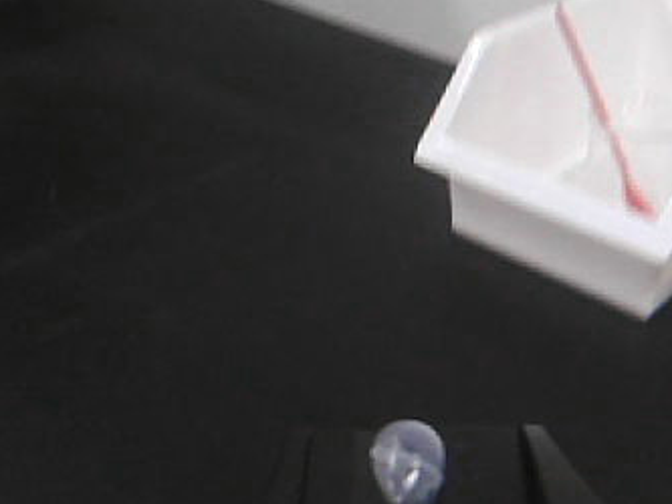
1. Estimate the depth separation of pixel 1,119 relative to pixel 590,375. Give it in metres. Answer in a sentence.
Pixel 1,119 is farther by 0.233 m.
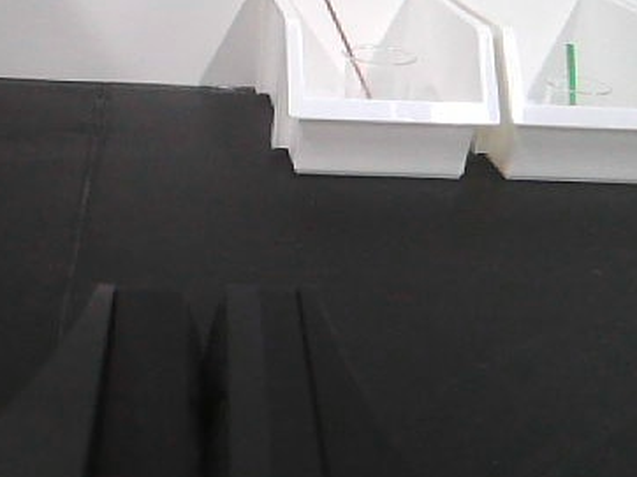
2. Estimate the depth separation of pixel 618,162 relative to pixel 180,229. Give it in metres. Answer in a sentence.
Pixel 618,162 is farther by 0.131 m.
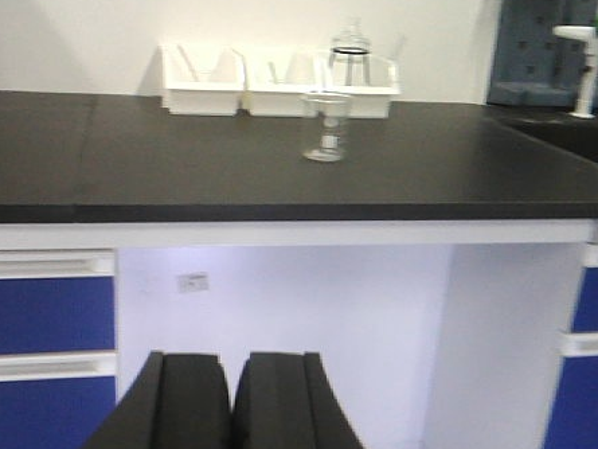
3. Estimate the depth separation of pixel 379,45 relative to pixel 266,288. Give it in metres. Answer in a sentence.
Pixel 379,45 is farther by 0.281 m.
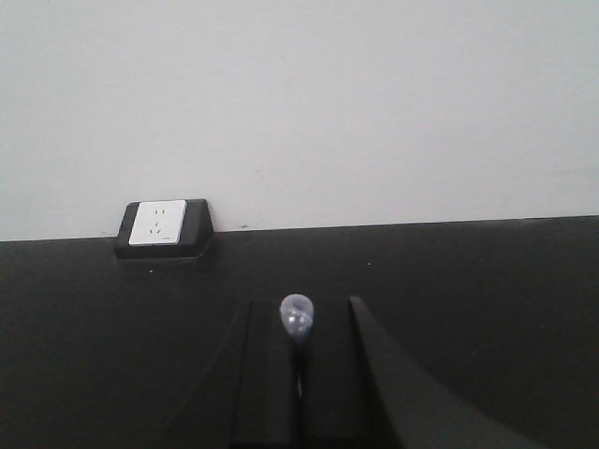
4. Estimate the depth separation of pixel 61,242 relative to pixel 107,98. Give it in metres. Answer in a sentence.
Pixel 61,242 is farther by 0.113 m.
